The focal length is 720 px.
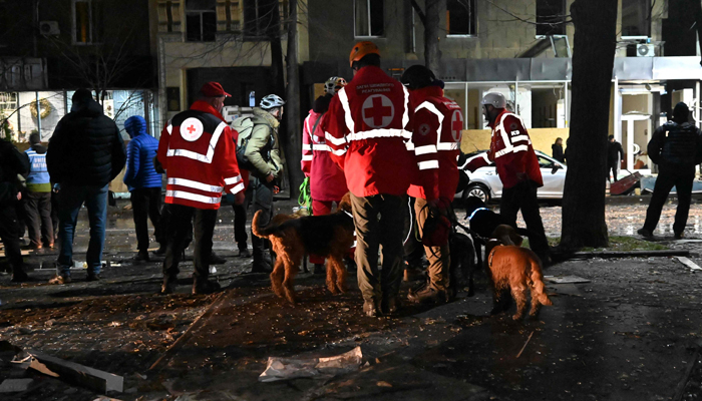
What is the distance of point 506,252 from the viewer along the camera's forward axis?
17.6 feet

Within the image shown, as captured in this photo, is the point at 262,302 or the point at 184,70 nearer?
the point at 262,302

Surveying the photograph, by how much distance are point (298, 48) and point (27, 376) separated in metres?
23.8

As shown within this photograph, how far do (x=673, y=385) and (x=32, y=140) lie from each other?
10.7 metres

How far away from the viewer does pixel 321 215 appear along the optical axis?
679cm

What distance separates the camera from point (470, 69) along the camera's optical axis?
2720cm

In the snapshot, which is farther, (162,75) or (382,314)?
(162,75)

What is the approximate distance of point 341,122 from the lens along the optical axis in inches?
218

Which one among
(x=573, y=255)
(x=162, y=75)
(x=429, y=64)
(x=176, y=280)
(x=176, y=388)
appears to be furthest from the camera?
(x=162, y=75)

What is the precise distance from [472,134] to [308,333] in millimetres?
22660

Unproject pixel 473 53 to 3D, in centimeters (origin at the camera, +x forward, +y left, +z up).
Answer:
(2827, -481, 576)

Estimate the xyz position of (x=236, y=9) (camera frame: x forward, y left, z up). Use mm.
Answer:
(27594, 4393, 7309)

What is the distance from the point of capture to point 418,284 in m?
7.01

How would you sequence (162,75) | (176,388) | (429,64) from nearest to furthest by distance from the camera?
(176,388)
(429,64)
(162,75)

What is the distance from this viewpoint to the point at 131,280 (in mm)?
7918

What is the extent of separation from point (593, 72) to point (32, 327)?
7094 mm

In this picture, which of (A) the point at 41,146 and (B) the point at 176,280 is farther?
(A) the point at 41,146

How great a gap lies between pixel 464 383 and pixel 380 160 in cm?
196

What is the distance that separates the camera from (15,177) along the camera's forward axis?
27.2ft

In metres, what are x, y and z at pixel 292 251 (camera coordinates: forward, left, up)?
(6.24, 0.51, -0.44)

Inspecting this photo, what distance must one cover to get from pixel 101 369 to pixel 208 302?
196 cm

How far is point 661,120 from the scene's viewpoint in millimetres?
29625

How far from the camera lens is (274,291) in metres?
6.43
